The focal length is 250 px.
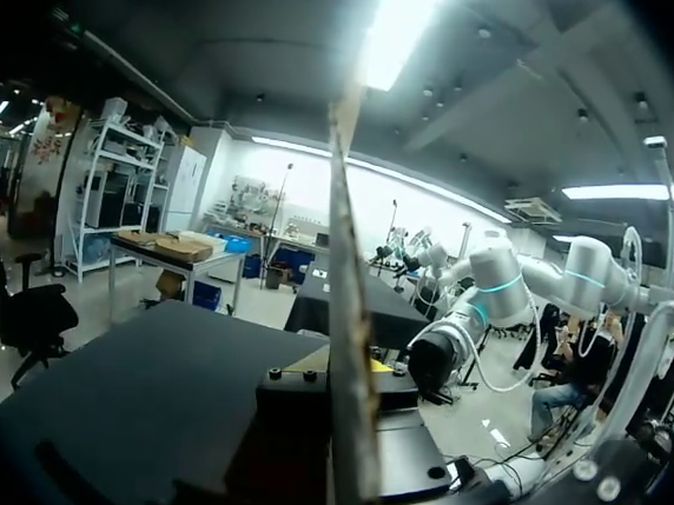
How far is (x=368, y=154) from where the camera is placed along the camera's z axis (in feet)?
13.935

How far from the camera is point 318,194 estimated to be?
472.4 cm

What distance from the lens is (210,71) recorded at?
2714 mm

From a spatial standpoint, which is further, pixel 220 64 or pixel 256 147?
pixel 256 147

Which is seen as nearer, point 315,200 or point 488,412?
point 488,412

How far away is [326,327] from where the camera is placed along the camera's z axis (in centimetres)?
117.7

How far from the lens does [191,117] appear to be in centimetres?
338.0

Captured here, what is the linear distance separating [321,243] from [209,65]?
12.403 feet

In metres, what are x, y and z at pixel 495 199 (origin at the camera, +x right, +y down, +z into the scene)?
(3.468, -1.190, 4.556)

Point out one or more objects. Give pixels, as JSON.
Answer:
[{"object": "panel", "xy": [343, 324]}]

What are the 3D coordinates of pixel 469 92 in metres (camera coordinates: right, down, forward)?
(1.413, -1.731, 1.964)

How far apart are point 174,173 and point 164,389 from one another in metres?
3.641

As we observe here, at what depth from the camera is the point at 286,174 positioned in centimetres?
458.1

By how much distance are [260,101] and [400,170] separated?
9.574ft

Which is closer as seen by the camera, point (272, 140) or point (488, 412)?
point (488, 412)

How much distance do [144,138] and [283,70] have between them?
210.5 centimetres

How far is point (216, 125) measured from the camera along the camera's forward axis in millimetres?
3677

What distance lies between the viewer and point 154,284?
2374mm
